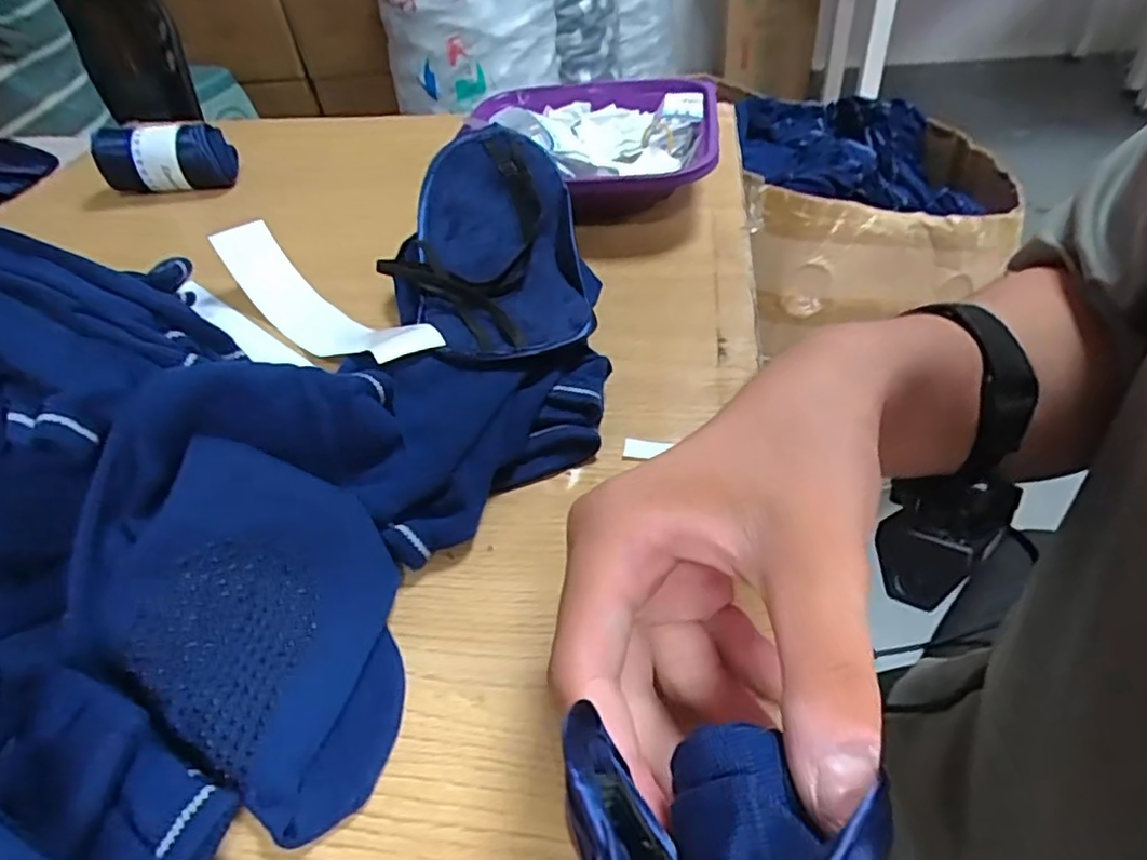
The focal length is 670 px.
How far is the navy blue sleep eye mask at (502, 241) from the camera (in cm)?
36.0
